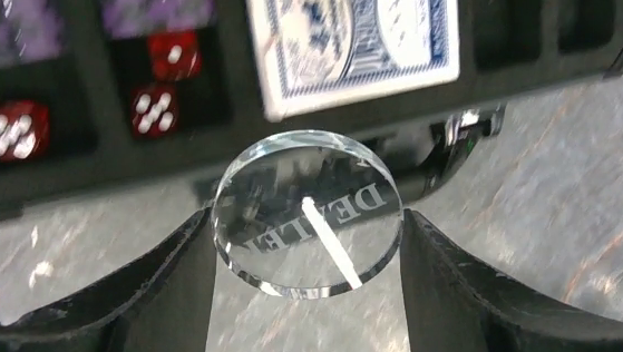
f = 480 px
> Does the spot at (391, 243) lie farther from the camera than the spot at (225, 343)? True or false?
False
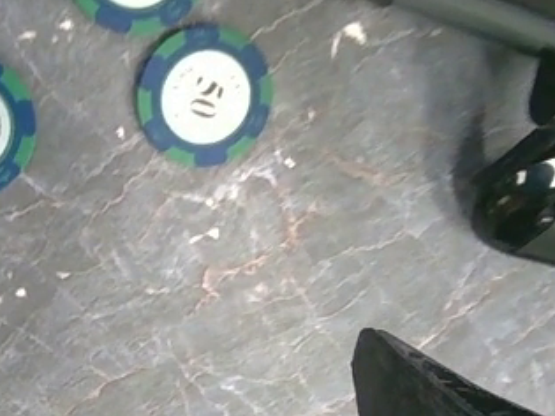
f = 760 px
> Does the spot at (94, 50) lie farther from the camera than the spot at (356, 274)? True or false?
False
